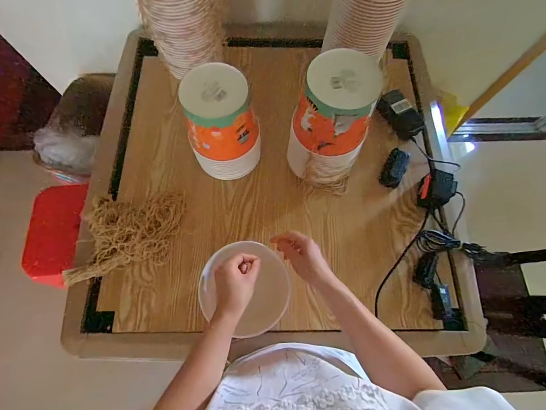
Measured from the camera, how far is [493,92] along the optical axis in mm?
1340

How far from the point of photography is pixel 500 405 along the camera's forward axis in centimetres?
31.8

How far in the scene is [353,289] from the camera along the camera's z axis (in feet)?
2.06

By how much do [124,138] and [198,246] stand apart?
37.0 cm

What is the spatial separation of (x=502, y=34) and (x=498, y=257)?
2.844 feet

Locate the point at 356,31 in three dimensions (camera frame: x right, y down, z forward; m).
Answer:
(0.210, -0.434, 0.693)

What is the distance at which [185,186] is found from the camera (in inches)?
27.18

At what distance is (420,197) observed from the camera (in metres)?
0.69

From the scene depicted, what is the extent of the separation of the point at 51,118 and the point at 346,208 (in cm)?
101.0

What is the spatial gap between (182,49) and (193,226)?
44.3 cm

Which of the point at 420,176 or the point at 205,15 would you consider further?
the point at 420,176

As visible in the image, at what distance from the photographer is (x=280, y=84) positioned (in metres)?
0.86

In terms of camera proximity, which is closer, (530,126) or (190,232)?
(190,232)

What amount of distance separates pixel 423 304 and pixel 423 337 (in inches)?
6.19

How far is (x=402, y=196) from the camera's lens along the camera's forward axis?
0.70m

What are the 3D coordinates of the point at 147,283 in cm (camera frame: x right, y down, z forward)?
(-28.2, 17.7, 62.0)

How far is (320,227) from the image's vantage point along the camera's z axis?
0.68 m

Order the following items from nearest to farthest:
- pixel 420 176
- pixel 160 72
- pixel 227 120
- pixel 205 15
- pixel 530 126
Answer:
pixel 227 120
pixel 205 15
pixel 420 176
pixel 160 72
pixel 530 126

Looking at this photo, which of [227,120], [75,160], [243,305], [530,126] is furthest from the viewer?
[530,126]

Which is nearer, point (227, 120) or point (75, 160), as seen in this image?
point (227, 120)

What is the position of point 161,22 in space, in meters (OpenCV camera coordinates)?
(-0.254, -0.414, 0.627)

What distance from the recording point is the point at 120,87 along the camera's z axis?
0.78 meters

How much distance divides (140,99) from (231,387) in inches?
29.30
